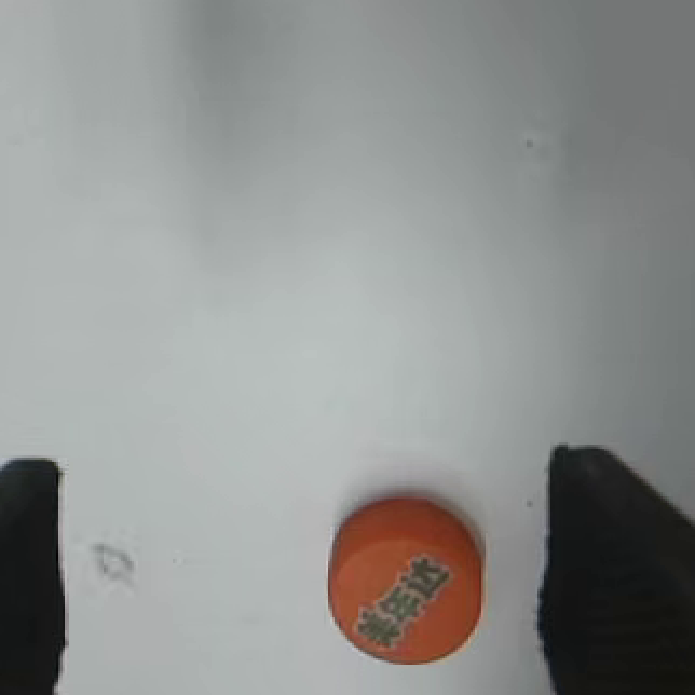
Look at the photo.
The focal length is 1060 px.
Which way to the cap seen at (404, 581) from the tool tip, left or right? right
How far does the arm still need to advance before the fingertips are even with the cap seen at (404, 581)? about 5.9cm
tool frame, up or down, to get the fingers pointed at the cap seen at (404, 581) down
